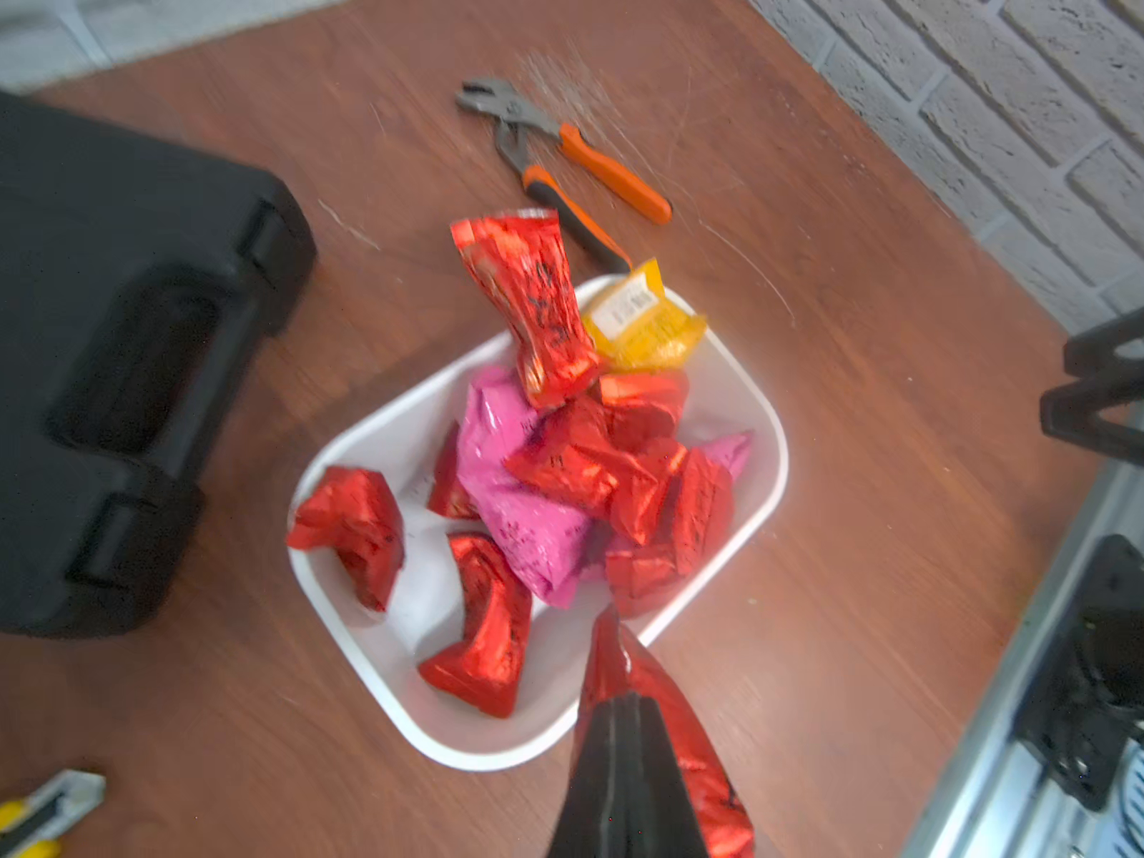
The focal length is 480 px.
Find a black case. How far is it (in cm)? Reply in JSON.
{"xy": [134, 252], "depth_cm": 23.7}
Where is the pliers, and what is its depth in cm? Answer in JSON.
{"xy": [487, 96], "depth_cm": 39.6}
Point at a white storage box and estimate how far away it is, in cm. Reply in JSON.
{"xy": [392, 445], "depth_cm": 24.6}
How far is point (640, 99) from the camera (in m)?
0.445
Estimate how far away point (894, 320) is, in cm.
42.7
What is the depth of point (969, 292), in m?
0.461
